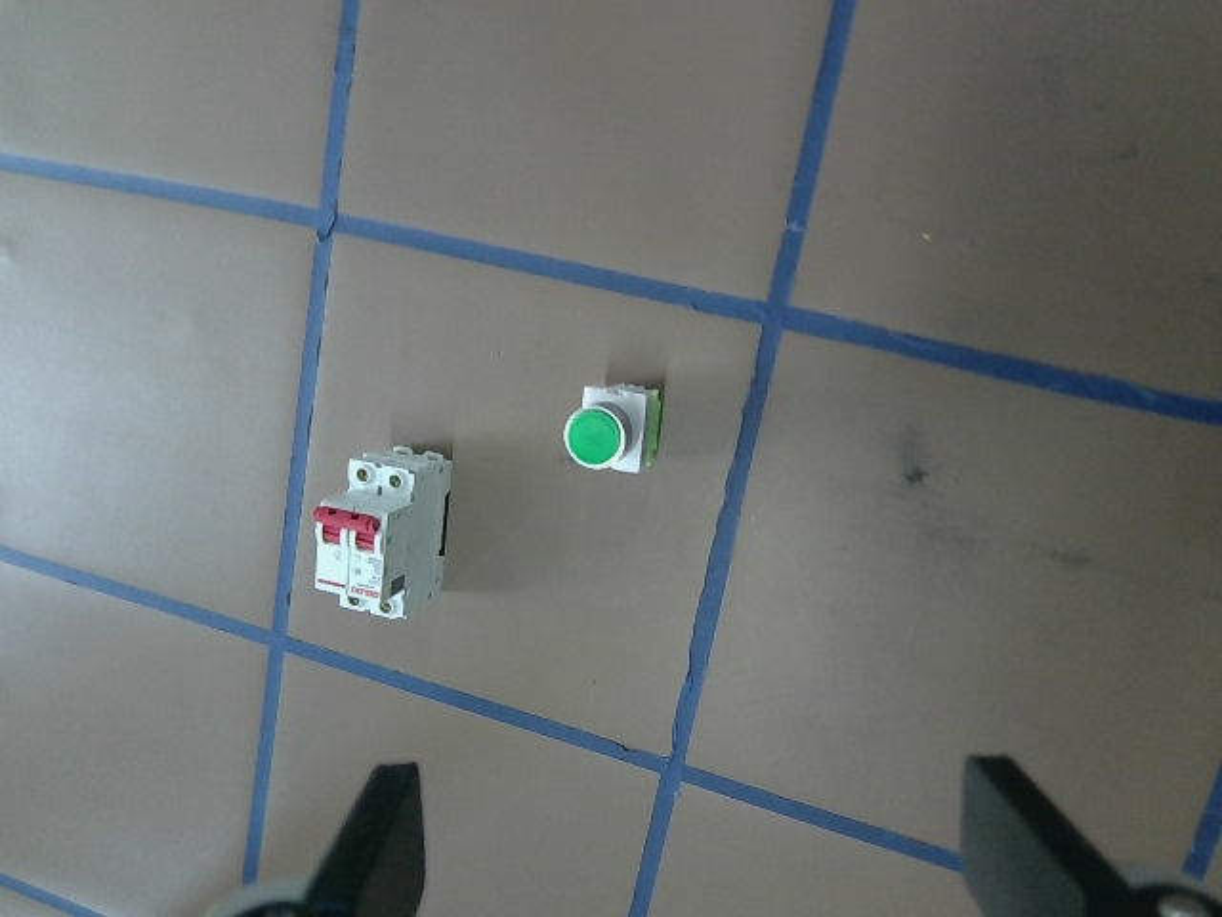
* **the button grasp width (inches):** 1.1
* **lens-to-white circuit breaker distance (inches):** 16.2
